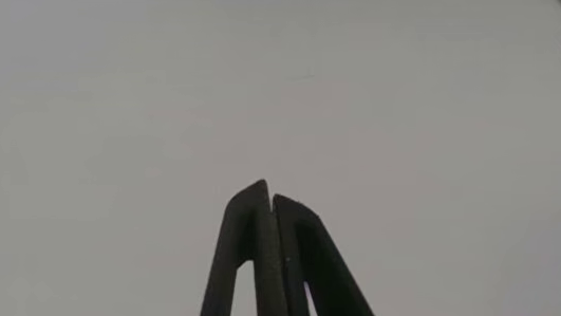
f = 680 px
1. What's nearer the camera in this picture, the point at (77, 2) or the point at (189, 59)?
point at (189, 59)
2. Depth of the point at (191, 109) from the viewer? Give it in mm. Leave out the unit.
306
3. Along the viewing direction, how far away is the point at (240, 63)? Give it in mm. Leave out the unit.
335
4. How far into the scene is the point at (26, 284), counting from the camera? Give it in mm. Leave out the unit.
225
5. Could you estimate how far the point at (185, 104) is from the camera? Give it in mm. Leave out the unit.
309
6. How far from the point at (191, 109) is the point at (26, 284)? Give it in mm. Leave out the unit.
114
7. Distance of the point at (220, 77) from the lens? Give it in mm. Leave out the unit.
326
